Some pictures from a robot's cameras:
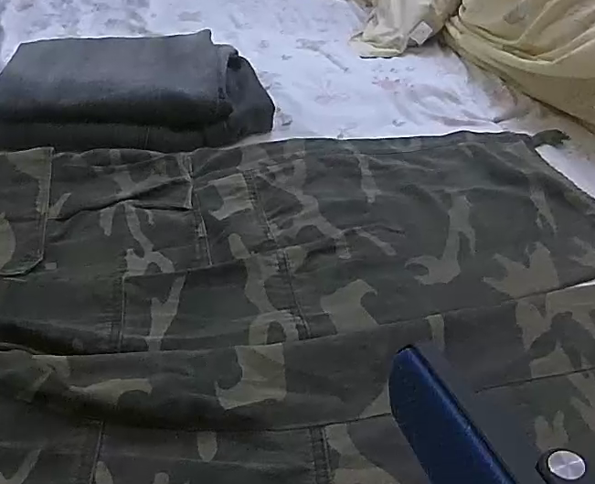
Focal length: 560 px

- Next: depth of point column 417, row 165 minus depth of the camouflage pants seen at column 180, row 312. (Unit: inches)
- 7 inches
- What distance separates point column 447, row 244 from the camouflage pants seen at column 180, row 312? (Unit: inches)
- 9 inches
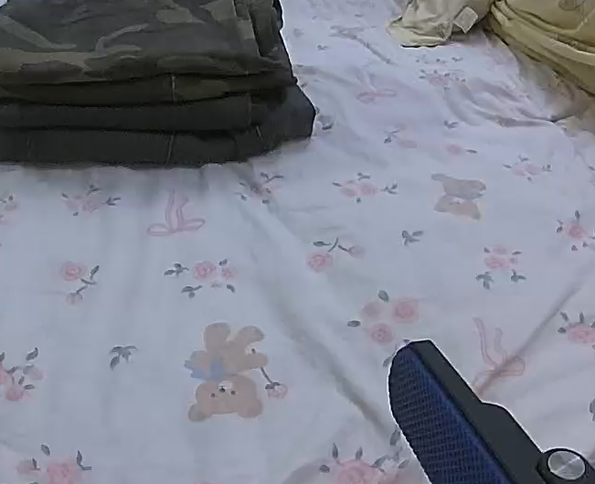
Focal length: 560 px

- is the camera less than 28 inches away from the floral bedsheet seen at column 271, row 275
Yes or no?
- yes
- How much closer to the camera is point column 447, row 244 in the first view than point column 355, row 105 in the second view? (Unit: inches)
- 5 inches
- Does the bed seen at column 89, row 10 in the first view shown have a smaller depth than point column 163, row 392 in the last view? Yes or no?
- no
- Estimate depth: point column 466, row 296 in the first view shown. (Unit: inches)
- 17 inches
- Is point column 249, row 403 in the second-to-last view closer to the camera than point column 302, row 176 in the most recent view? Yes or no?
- yes
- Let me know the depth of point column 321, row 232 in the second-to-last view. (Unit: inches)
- 19 inches
